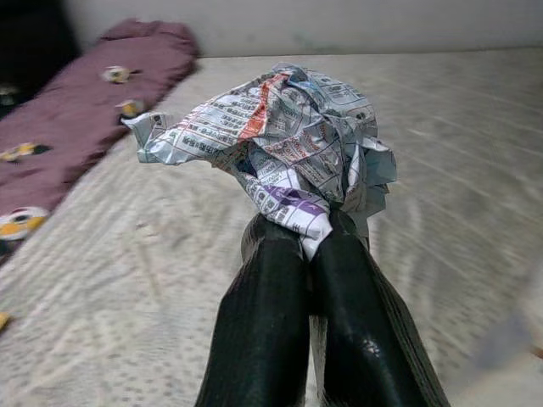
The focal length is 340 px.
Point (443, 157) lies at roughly 0.702 meters from the camera.
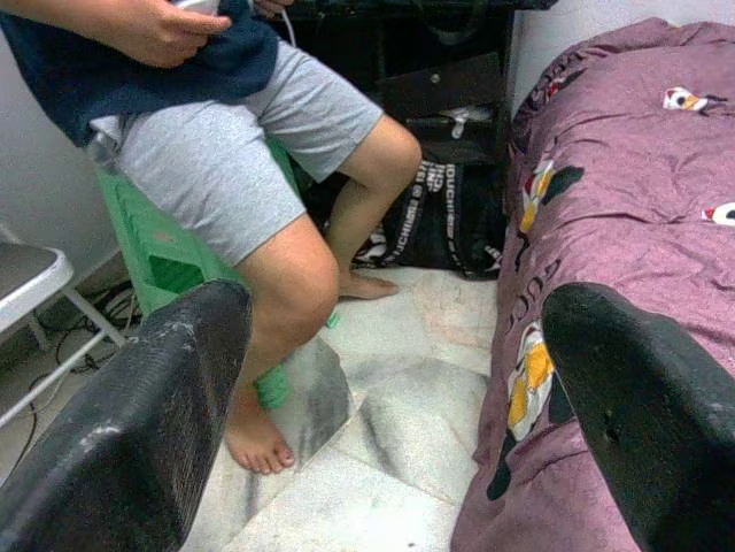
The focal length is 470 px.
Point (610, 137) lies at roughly 0.903 meters from the camera.
